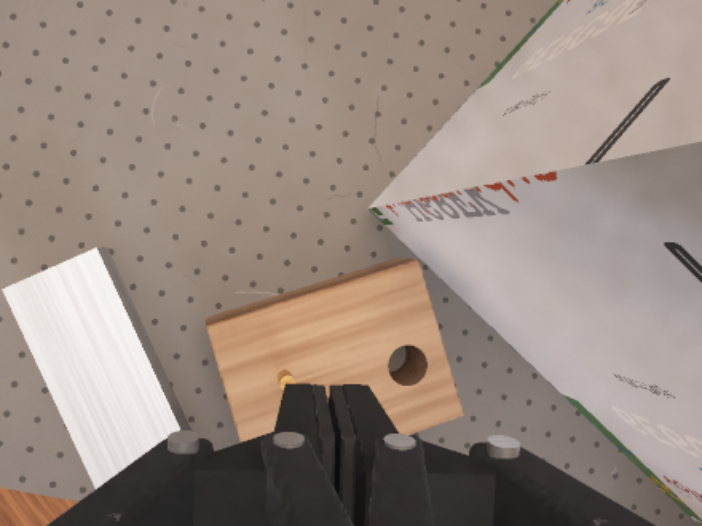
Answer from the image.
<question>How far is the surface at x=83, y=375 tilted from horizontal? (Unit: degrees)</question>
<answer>0</answer>
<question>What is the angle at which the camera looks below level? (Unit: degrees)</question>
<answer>77</answer>
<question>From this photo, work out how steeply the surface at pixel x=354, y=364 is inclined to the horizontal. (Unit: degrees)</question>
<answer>0</answer>
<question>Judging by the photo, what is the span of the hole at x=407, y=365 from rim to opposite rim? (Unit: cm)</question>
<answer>1.2</answer>
